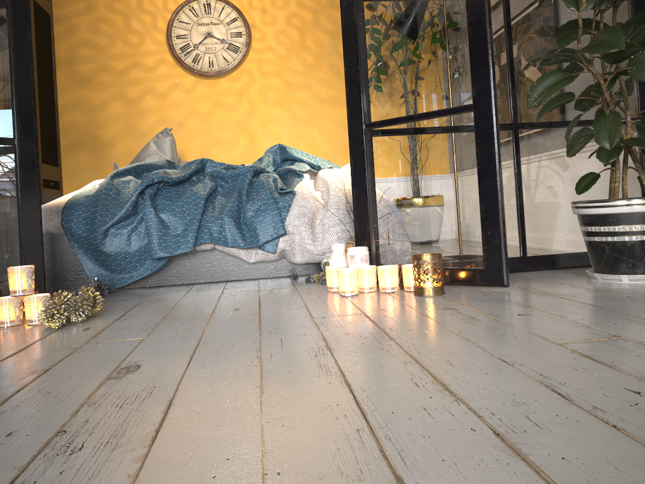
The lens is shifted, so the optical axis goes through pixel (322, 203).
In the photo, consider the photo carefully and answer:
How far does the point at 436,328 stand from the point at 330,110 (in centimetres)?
381

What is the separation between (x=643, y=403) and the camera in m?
0.83

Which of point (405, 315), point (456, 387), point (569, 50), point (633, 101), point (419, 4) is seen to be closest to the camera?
point (456, 387)

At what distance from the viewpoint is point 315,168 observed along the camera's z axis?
10.4 feet

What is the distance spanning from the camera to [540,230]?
2445mm

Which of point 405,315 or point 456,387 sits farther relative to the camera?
point 405,315

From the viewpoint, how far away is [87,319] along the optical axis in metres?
1.89

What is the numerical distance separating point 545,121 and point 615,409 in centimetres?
186

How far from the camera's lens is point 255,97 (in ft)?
16.3

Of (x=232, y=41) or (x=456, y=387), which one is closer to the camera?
(x=456, y=387)

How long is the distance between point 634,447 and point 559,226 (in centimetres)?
190

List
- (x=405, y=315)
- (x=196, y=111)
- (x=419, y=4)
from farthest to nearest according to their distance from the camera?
(x=196, y=111) > (x=419, y=4) > (x=405, y=315)

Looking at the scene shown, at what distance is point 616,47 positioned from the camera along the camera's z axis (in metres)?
1.66

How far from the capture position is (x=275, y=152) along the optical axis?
3.32 metres

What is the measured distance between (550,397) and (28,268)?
5.38 ft

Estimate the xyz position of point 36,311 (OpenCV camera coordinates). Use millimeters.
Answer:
(-934, 352, 1822)

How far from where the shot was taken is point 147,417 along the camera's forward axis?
0.90m

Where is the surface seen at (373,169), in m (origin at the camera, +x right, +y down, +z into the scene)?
(0.21, -0.14, 2.31)

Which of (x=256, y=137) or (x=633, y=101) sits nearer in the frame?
(x=633, y=101)

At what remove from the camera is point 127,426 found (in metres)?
0.86

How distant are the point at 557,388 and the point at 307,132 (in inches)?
167

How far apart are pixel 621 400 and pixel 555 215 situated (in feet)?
5.67

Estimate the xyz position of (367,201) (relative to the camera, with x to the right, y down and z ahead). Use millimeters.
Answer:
(187, -11, 2312)
